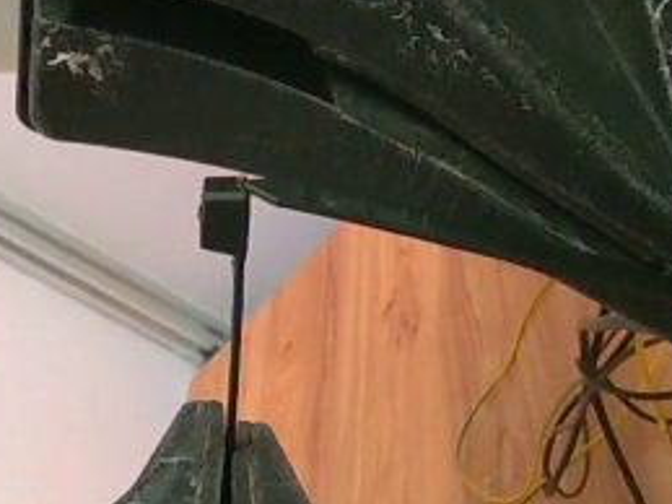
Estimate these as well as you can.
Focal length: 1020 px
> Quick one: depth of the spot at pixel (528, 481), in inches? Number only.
15.7
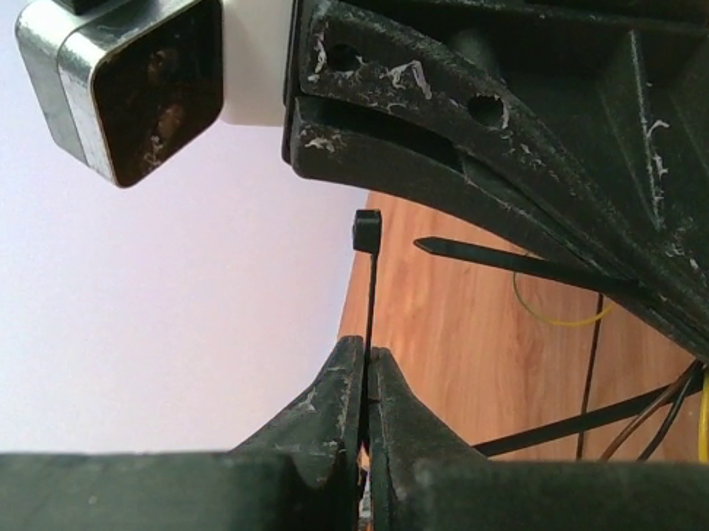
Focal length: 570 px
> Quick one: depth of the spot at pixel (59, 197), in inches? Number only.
25.4
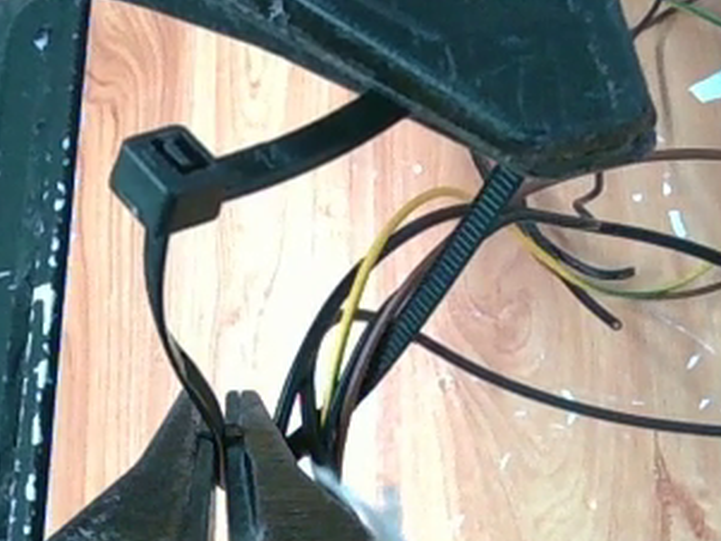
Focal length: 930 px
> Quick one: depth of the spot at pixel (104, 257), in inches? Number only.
13.4
